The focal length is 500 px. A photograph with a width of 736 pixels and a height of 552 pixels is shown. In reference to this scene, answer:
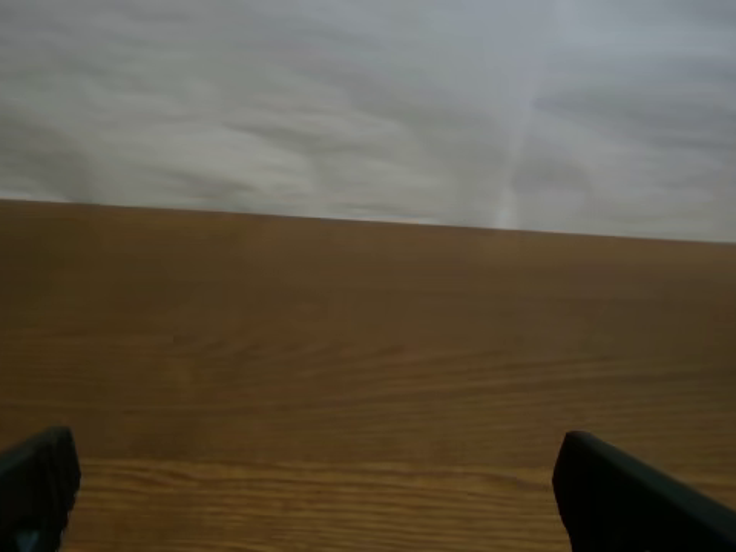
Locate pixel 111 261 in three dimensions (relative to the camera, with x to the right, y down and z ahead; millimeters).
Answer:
(-267, -15, 488)

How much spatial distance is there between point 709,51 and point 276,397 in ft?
2.018

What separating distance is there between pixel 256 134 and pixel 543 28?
343 mm

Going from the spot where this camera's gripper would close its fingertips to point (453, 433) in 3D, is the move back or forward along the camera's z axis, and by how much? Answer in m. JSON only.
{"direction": "forward", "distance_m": 0.253}

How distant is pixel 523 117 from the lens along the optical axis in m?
0.616

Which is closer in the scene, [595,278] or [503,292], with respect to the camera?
[503,292]

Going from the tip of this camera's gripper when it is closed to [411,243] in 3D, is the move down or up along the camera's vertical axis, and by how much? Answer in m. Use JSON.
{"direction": "up", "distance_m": 0.076}

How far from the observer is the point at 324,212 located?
652mm

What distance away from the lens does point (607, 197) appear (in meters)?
0.684

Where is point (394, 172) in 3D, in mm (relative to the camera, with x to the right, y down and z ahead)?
(32, -130, 634)

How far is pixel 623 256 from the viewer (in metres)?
0.656

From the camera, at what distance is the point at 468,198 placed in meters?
0.664

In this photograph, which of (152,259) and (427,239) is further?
(427,239)

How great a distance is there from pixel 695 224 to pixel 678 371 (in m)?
0.354

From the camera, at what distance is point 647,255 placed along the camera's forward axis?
67.1 cm

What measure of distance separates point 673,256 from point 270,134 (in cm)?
53.2

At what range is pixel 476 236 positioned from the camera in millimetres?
656

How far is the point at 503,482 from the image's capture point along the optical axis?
0.321 meters

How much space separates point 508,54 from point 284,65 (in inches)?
9.95

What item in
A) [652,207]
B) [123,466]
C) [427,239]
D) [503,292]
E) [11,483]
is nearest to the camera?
[11,483]

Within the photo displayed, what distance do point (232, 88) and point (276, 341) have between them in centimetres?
32.1

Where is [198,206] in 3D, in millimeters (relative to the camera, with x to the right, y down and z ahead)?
(-222, -91, 629)

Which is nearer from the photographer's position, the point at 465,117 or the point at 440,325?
the point at 440,325

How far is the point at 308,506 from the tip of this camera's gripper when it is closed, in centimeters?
21.3

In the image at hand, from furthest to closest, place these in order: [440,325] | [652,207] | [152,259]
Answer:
[652,207] > [152,259] > [440,325]

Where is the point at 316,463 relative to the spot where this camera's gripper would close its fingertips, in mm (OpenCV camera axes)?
(-22, 82, 214)

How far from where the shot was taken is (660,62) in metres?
0.602
